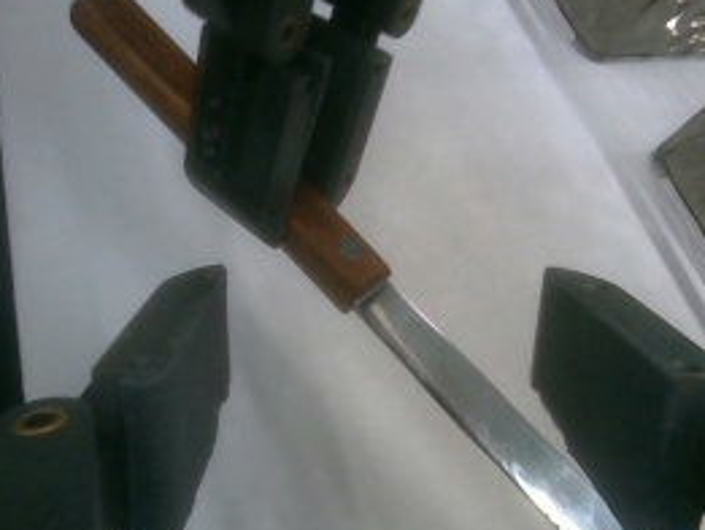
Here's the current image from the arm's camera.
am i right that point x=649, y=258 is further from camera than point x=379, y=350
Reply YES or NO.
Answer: YES
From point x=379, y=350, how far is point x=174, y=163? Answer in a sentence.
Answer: The distance is about 85 millimeters.
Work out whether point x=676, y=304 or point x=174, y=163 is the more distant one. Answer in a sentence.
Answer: Point x=676, y=304 is more distant.
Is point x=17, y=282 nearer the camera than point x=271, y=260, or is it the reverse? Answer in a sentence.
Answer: It looks like point x=17, y=282 is nearer.
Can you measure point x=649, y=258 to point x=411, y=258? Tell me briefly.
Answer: Close to 99 millimeters.
